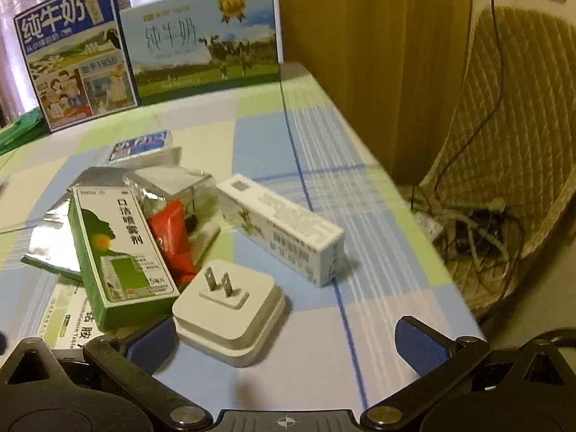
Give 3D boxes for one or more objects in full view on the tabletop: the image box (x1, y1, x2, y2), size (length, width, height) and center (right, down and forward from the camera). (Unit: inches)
white power adapter: [173, 260, 286, 367], [2.4, 2.3, 1.7], [-1.6, 2.4, 8.3] in

